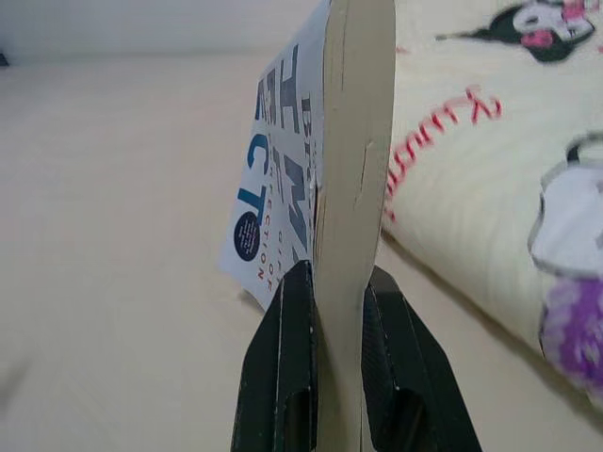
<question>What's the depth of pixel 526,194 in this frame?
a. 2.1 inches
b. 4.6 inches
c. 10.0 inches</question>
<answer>c</answer>
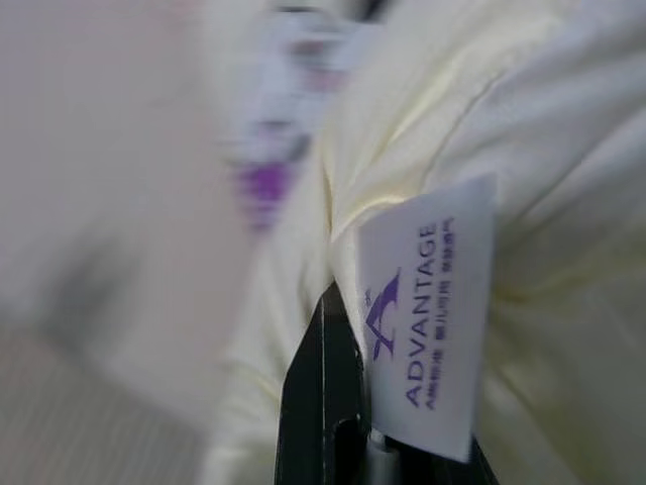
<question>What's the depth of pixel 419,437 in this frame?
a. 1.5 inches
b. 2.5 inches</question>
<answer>b</answer>
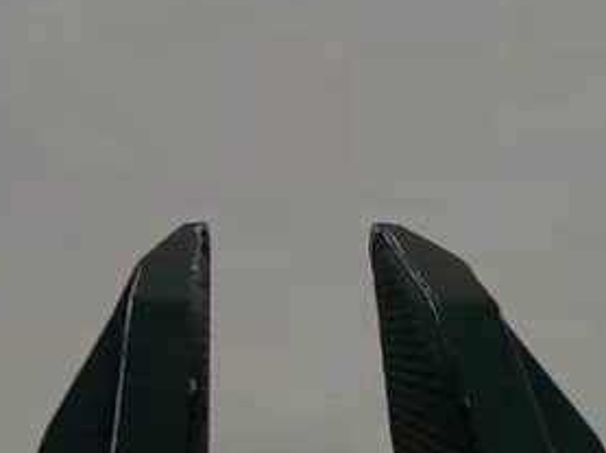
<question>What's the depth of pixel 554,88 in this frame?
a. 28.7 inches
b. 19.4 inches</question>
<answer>b</answer>
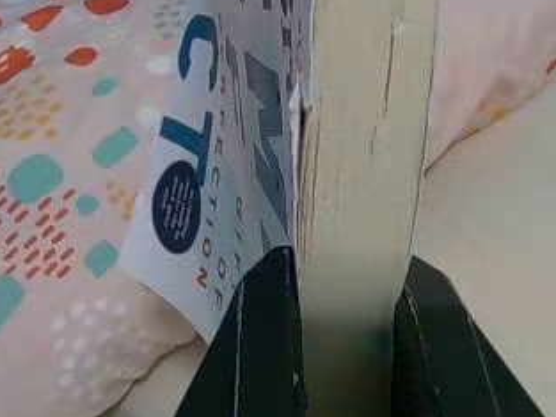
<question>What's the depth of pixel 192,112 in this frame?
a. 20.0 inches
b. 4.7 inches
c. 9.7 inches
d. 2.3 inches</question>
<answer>c</answer>
